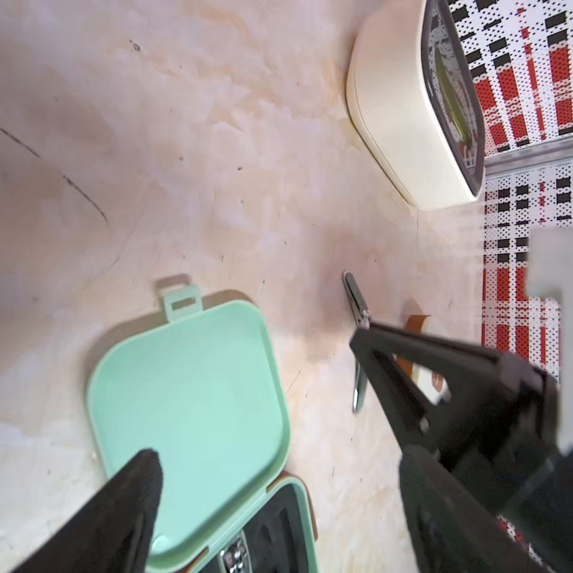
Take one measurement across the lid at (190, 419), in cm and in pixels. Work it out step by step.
True size ≈ 10.8 cm
Opposite edges: (165, 324), (222, 535)
Size in the image = √((222 − 165)² + (535 − 324)²) = 219 px
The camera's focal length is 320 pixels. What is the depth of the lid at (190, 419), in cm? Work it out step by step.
Distance = focal length × true size ÷ size in the image = 320 × 10.8 ÷ 219 = 15.8 cm
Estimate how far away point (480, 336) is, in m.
0.635
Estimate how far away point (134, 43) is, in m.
0.155
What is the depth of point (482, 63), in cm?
52.1
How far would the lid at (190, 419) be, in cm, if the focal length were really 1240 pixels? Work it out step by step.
Distance = focal length × true size ÷ size in the image = 1240 × 10.8 ÷ 219 = 61.2 cm
